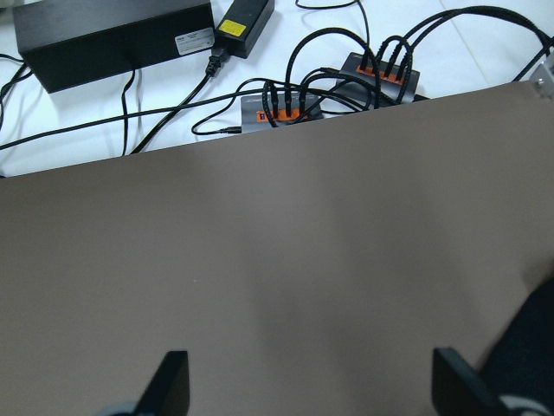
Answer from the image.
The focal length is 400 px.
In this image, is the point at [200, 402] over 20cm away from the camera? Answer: yes
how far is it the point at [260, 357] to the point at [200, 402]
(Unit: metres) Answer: 0.052m
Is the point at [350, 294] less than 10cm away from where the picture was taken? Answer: no
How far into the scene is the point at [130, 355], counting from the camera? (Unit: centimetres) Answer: 30.2cm
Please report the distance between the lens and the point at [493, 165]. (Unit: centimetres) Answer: 37.1cm
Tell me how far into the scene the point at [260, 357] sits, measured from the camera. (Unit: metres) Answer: 0.290m
